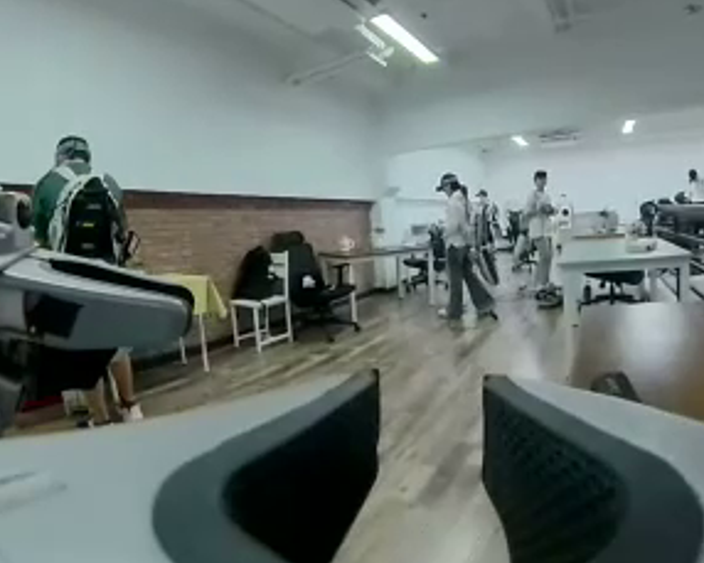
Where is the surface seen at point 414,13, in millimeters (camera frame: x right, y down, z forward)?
(582, -2859, 3280)

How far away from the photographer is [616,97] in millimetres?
3180

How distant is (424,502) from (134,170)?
9.967 ft

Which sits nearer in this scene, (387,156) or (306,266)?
(306,266)

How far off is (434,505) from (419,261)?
393.5 cm

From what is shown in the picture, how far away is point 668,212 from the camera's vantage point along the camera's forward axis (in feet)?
7.58

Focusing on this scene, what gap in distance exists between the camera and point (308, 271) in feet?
13.41

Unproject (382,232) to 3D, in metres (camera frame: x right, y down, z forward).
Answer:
(0.429, -0.695, 5.283)

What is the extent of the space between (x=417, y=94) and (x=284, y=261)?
3.02 metres

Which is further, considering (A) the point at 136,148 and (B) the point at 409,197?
(B) the point at 409,197

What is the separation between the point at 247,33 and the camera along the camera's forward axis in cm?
344.9

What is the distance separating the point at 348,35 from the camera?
3746 millimetres

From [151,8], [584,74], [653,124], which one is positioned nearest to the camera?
[151,8]

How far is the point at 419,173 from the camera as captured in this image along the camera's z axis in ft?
18.11

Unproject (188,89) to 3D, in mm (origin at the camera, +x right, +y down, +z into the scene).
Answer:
(-1579, -1678, 3087)

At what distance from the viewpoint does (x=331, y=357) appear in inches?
124.30

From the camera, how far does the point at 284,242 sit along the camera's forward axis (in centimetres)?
414.1

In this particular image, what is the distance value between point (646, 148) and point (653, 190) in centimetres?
65.2

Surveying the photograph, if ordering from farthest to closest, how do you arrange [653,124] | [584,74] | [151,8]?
[653,124] → [584,74] → [151,8]

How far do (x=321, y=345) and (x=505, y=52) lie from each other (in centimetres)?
406.3

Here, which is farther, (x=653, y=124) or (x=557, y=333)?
(x=653, y=124)

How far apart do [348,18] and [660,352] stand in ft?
10.23

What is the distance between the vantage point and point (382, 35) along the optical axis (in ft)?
11.09
